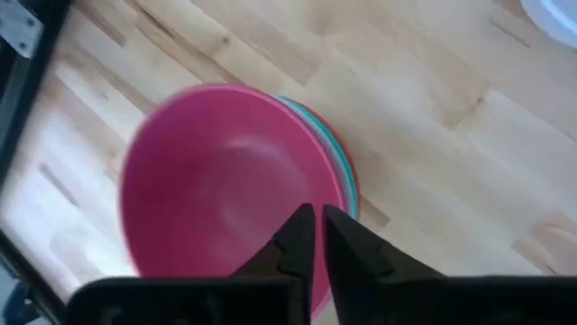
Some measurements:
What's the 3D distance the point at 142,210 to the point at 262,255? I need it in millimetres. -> I get 159 millimetres.
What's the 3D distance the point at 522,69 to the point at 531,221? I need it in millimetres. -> I get 116 millimetres.
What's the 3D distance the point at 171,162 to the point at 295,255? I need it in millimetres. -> I get 158 millimetres.
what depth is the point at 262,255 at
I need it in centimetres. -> Maybe 6.7 centimetres.
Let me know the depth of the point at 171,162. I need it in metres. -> Somewhere near 0.200 metres.
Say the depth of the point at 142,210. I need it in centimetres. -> Its depth is about 19.6 centimetres.
